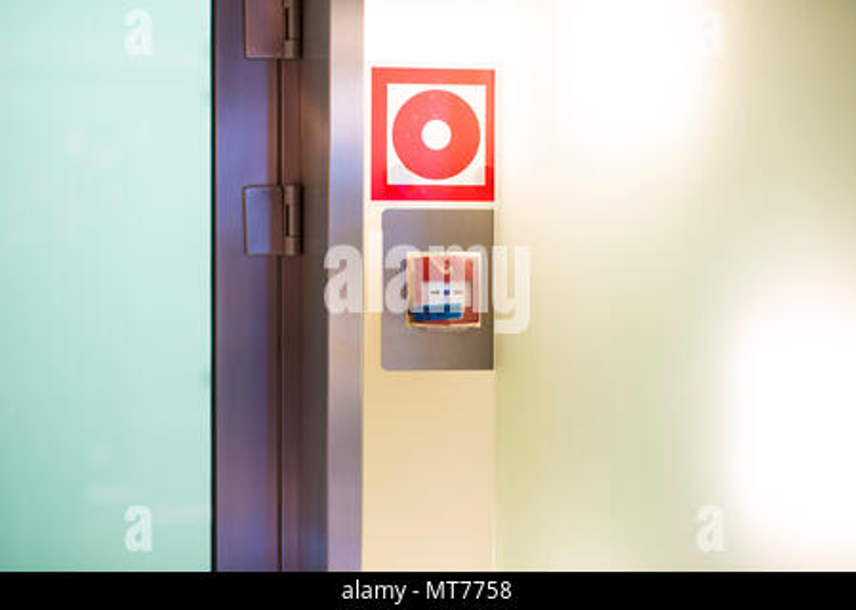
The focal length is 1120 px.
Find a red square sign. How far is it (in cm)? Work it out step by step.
Position in the image: (433, 134)
Endpoints: (424, 69), (441, 201)
Apparent span = √((441 − 424)² + (201 − 69)²) = 133 px
Real span ≈ 16.1 cm
Depth = focal length × real span / apparent span = 1120 × 16.1 / 133 = 135.6 cm
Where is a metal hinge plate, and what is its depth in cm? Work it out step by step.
Position in the image: (273, 220)
Endpoints: (271, 254), (275, 185)
Apparent span = √((275 − 271)² + (254 − 185)²) = 69 px
Real span ≈ 7.3 cm
Depth = focal length × real span / apparent span = 1120 × 7.3 / 69 = 118.5 cm
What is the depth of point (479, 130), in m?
1.366
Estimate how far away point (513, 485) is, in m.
1.391
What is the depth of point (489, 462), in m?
1.359
